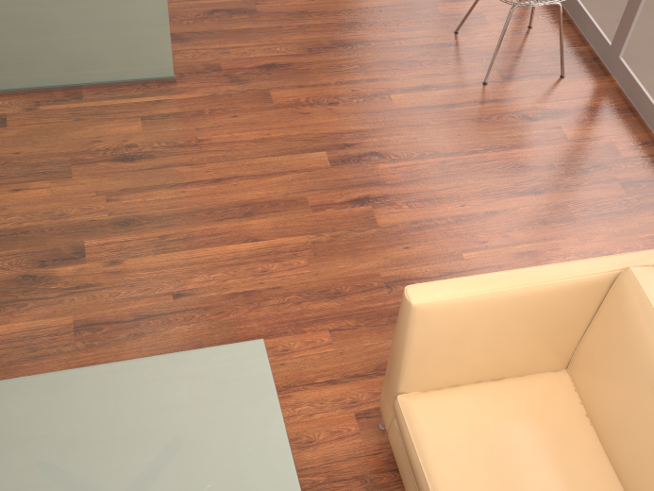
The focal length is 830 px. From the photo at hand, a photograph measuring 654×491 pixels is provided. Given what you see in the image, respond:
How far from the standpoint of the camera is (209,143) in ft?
12.7

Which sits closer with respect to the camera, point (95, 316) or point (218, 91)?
point (95, 316)

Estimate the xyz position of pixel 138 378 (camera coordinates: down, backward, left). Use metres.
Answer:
(0.38, -2.35, 0.53)

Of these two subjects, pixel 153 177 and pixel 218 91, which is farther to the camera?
pixel 218 91

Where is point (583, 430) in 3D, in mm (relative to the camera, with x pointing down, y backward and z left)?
(570, -2515, -795)

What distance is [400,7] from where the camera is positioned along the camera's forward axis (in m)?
4.77

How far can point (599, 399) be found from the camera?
247cm

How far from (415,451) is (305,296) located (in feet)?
3.40

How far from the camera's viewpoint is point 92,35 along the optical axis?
3886mm

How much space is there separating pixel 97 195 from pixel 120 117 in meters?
0.52

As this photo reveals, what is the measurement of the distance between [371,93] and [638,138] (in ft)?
4.43

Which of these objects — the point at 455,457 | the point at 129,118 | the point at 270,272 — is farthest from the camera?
the point at 129,118

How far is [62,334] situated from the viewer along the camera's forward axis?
3112 mm

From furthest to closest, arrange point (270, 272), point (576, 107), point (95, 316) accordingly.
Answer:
1. point (576, 107)
2. point (270, 272)
3. point (95, 316)

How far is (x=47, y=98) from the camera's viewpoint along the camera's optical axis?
4.01m

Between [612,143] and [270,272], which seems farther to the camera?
[612,143]

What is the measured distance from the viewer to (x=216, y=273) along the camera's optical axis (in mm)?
3364

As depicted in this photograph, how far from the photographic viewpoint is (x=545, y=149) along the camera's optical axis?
13.2ft

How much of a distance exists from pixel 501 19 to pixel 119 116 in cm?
221

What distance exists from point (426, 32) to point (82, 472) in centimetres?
325

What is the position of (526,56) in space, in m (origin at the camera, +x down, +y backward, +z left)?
(-1.02, -4.55, -1.08)

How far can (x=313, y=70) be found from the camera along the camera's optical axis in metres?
4.31

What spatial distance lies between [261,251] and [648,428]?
1.74 metres
